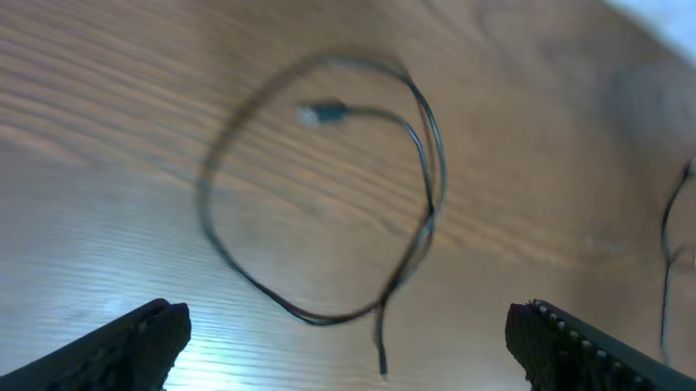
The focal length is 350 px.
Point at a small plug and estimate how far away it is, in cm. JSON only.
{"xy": [320, 113], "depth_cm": 31.3}
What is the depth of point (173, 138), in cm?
27.0
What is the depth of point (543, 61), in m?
0.411
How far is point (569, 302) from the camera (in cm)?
46.7
